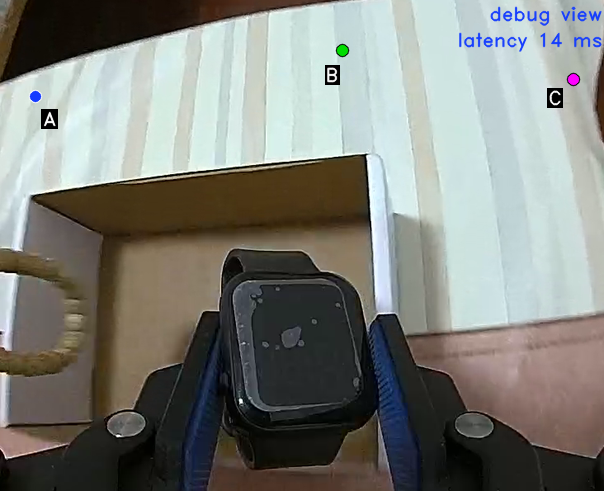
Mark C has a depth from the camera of 10.1 inches.
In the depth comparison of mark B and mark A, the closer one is mark B.
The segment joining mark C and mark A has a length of 15.2 inches.
